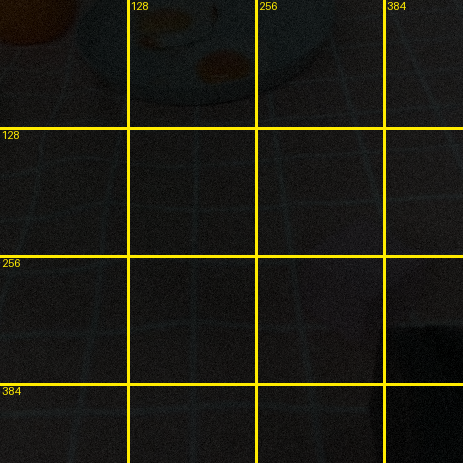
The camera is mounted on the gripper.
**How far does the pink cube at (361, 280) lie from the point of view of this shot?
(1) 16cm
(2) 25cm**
2

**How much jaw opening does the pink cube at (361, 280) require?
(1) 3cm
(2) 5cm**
2

